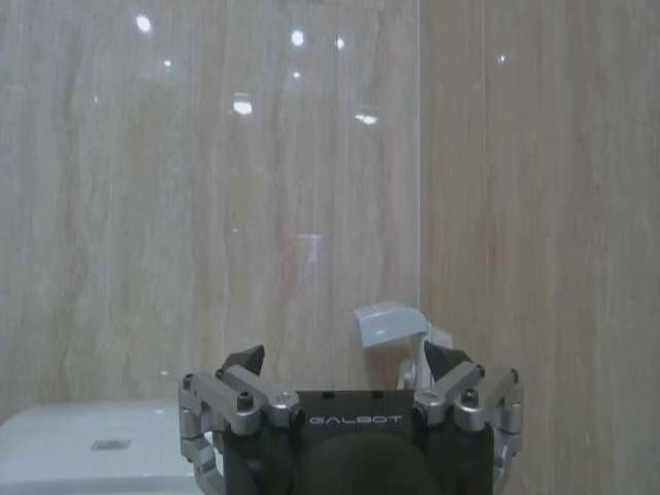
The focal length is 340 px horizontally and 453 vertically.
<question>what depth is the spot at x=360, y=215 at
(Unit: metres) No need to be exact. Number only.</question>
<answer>0.66</answer>
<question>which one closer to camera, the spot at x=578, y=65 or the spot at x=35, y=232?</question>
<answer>spot at x=578, y=65</answer>
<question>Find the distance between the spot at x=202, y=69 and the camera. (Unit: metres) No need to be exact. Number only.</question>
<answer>0.65</answer>
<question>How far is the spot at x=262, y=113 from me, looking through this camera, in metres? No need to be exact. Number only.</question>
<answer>0.66</answer>
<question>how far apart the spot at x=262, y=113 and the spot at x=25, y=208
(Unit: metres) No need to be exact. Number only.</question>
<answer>0.45</answer>
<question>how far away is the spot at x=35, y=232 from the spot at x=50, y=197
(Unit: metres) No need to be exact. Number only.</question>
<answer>0.05</answer>
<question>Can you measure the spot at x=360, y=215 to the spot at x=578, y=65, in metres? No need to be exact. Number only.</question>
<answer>0.41</answer>
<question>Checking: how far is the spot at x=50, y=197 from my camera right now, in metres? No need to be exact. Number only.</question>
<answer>0.61</answer>
